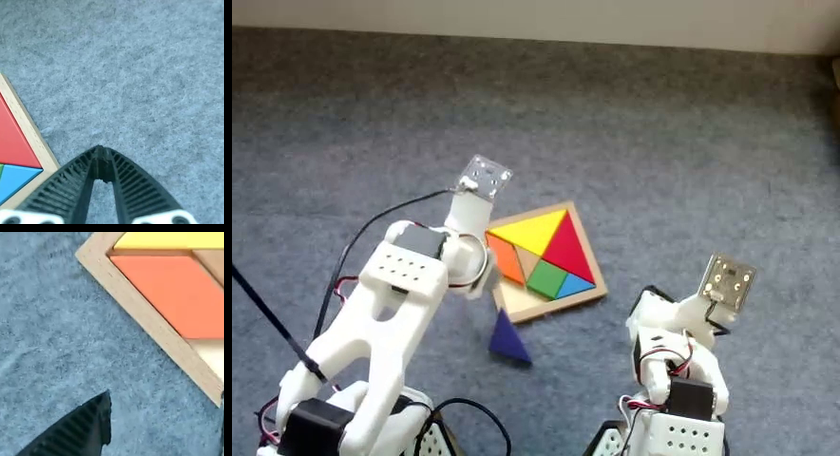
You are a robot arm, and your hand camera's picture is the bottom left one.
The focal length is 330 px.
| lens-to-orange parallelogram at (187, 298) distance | 14 centimeters. |
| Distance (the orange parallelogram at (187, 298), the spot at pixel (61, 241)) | 6 centimeters. |
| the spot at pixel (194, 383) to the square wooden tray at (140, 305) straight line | 5 centimeters. |
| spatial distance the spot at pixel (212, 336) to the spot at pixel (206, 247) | 4 centimeters. |
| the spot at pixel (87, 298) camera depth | 16 centimeters. |
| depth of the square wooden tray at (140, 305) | 15 centimeters. |
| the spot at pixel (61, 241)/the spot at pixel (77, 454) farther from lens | The spot at pixel (61, 241). |
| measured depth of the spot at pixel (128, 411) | 16 centimeters. |
